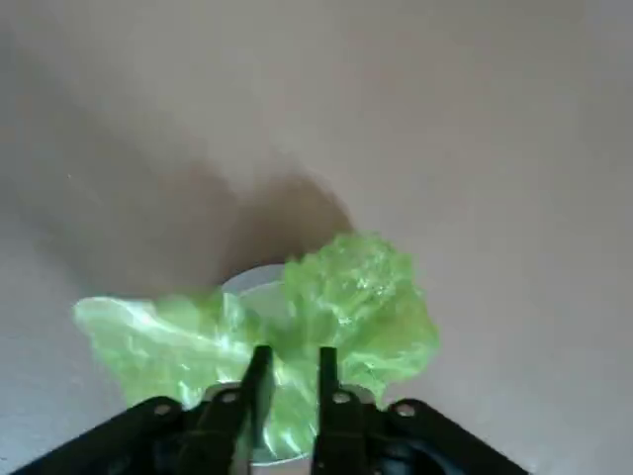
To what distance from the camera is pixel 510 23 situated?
21.6 centimetres

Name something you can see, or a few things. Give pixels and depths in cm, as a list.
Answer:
- lettuce [372, 307]: 16.8 cm

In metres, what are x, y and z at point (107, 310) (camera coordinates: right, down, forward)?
(-0.094, 0.030, 0.169)

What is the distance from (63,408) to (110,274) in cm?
8.7

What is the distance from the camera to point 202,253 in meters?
0.209

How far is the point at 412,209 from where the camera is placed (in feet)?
0.785

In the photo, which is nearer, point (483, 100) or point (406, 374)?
point (406, 374)

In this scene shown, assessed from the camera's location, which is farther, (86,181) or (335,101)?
(335,101)

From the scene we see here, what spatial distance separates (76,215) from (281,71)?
0.122 metres

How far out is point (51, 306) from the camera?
0.195 meters

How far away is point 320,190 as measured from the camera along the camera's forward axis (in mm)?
217

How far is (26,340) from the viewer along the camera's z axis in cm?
19.7

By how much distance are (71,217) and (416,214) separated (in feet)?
0.623

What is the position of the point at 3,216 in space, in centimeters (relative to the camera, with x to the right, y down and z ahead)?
(-14.5, -1.2, 17.5)

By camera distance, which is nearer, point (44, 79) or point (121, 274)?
point (44, 79)

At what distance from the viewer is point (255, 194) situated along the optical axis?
206 mm

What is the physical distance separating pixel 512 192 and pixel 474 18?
4.41 inches

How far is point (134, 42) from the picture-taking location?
0.167 m
